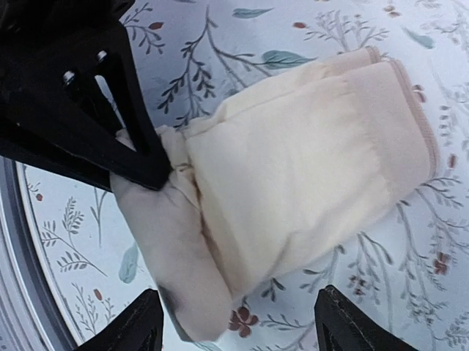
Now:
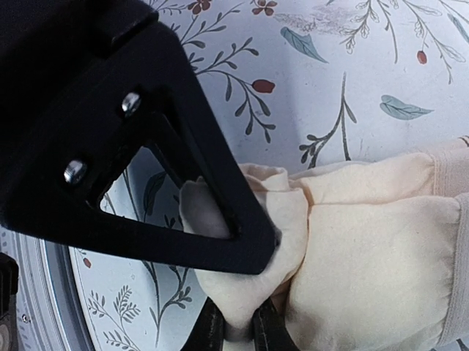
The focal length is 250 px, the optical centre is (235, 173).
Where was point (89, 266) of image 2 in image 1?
[40, 199]
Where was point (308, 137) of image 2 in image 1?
[186, 43]
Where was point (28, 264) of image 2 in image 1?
out of view
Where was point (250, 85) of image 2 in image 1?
[148, 27]
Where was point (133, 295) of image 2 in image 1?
[77, 203]
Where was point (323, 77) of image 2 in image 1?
[193, 11]
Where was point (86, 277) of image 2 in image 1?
[38, 211]
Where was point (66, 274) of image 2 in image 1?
[23, 234]
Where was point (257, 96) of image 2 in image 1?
[152, 32]
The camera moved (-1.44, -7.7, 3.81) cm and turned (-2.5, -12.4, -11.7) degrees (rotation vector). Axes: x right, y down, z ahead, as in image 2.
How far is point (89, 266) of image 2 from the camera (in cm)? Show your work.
Match in image 1: (40, 199)
Lens distortion: too large to triangulate
Depth by eye: about 14.0 cm
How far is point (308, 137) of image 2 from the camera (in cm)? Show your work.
Match in image 1: (186, 43)
Lens distortion: too large to triangulate
Depth by eye: about 10.6 cm
